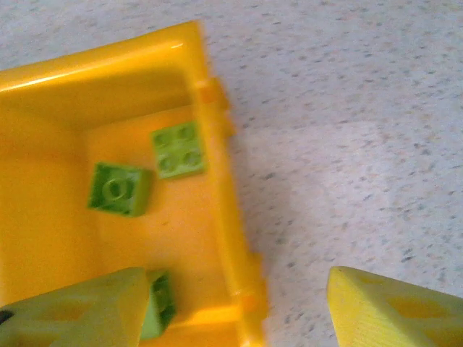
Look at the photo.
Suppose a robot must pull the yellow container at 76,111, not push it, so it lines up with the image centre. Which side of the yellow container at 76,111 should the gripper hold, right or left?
Right
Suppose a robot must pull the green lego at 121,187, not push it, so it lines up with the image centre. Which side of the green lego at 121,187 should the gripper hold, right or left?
Right
